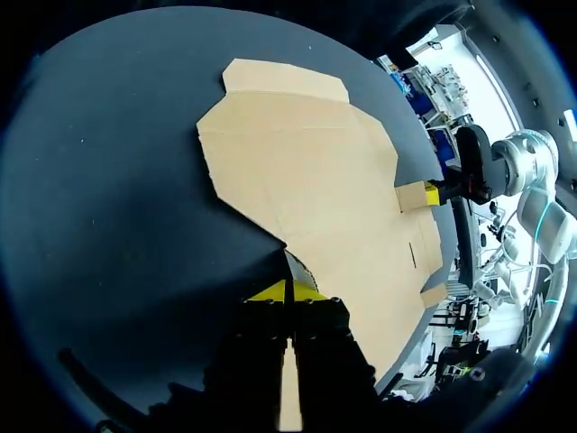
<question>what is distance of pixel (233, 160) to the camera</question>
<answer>Roughly 12.1 cm from the viewpoint.</answer>
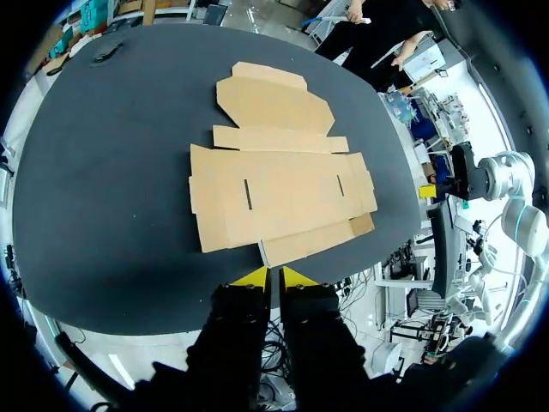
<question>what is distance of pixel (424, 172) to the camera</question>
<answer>Roughly 289.4 cm from the viewpoint.</answer>
